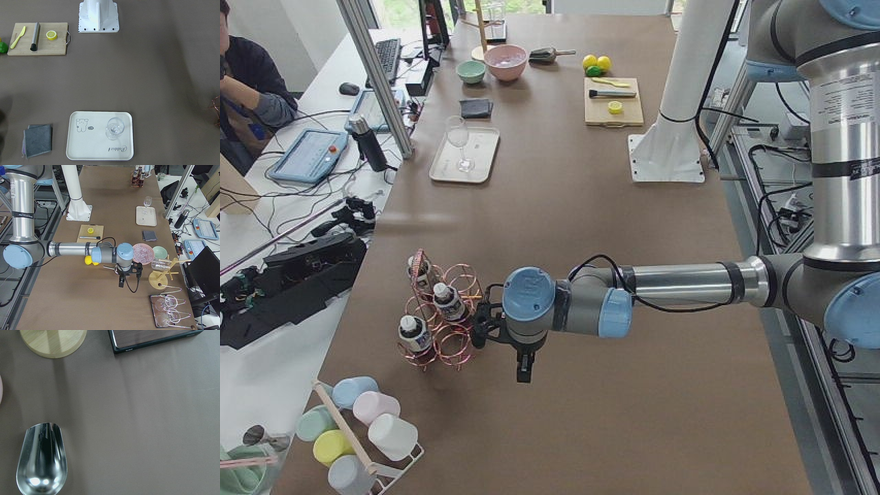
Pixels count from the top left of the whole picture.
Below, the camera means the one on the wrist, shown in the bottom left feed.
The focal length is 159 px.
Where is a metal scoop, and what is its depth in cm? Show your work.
Pixel: (41, 463)
Endpoints: (19, 458), (66, 458)
Size in pixels = 66 - 19 = 47 px
Real size ≈ 9.1 cm
Depth = focal length * real size / size in pixels = 159 * 9.1 / 47 = 30.8 cm
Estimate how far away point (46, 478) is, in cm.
31.5
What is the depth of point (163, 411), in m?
0.36
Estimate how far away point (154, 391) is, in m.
0.36
